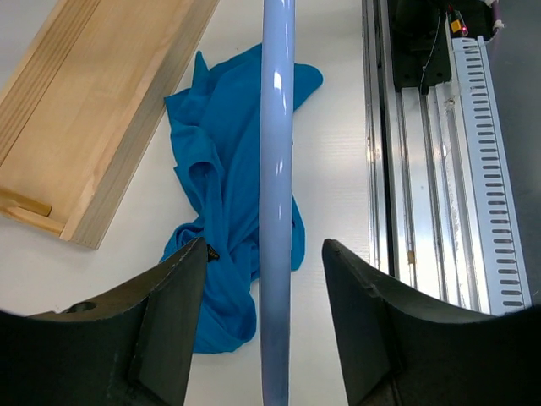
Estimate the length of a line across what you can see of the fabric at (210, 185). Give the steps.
Actual size ~ 36.8 cm
Endpoints: (209, 352), (212, 68)
Size in the image = sqrt((212 - 209)**2 + (352 - 68)**2) = 284 px
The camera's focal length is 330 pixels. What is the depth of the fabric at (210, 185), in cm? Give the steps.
Depth = focal length * actual size / size in the image = 330 * 36.8 / 284 = 42.8 cm
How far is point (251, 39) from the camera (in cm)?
50.6
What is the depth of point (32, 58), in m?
0.51
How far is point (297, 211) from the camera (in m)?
0.39
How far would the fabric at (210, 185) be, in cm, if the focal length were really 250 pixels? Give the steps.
Depth = focal length * actual size / size in the image = 250 * 36.8 / 284 = 32.4 cm
